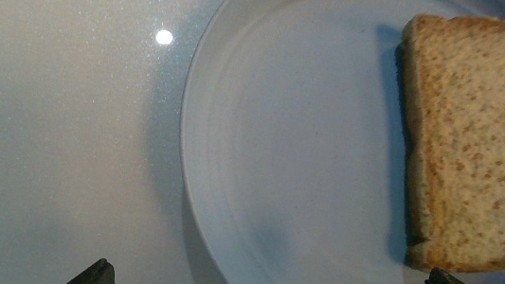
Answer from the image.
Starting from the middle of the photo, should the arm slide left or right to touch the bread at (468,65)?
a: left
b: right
b
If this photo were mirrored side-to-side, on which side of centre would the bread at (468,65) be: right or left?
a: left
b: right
a
